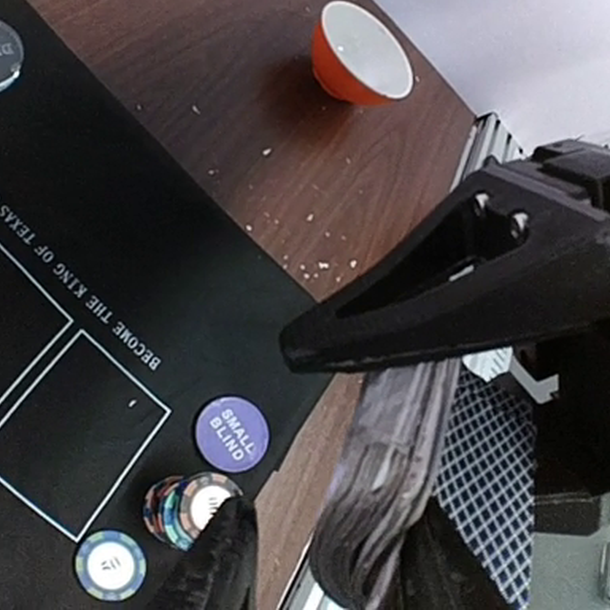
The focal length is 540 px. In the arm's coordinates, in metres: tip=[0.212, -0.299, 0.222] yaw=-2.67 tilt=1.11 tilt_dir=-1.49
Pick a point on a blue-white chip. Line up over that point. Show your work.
Blue-white chip: pixel (108, 558)
Where the gripper would land: (328, 517)
Gap right in the image ≈ 0.017 m (as if seen from straight overhead; perspective puts the point's pixel left of the landing spot)
Gap up in the image ≈ -0.026 m
Image right, in the arm's axes = (cos(yaw), sin(yaw)) = (cos(-2.67), sin(-2.67)) = (-0.891, -0.454)
Image up, in the arm's axes = (-sin(yaw), cos(yaw)) = (0.454, -0.891)
Move = gap right × image right + gap up × image up = 0.017 × (-0.891, -0.454) + (-0.026) × (0.454, -0.891) = (-0.027, 0.015) m
New position = tip + move = (0.212, -0.299) + (-0.027, 0.015) = (0.185, -0.284) m
Distance to move = √((-0.027)² + 0.015²) = 0.031 m
Lined up to begin with (within 0.02 m)? 0.031 ≥ 0.02, so no
